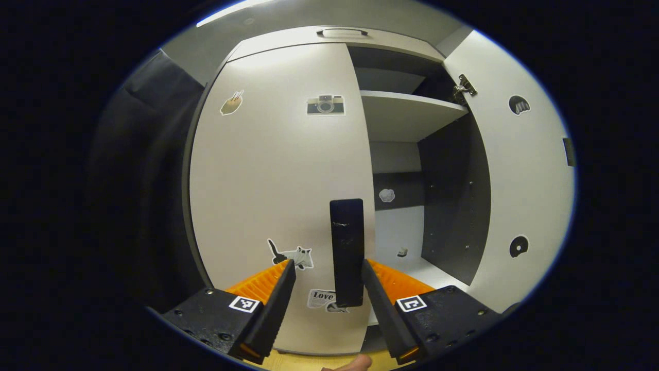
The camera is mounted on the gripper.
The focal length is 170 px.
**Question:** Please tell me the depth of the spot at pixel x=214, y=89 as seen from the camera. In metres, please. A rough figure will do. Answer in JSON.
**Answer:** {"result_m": 0.19}

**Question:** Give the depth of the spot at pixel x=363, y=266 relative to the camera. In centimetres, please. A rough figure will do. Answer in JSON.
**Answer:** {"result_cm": 14}

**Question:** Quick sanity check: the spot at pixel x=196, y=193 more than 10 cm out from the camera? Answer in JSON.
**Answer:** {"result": true}

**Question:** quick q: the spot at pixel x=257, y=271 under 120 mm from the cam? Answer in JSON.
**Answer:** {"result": false}

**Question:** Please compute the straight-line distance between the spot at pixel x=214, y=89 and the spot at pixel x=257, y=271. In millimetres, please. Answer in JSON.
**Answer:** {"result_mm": 344}

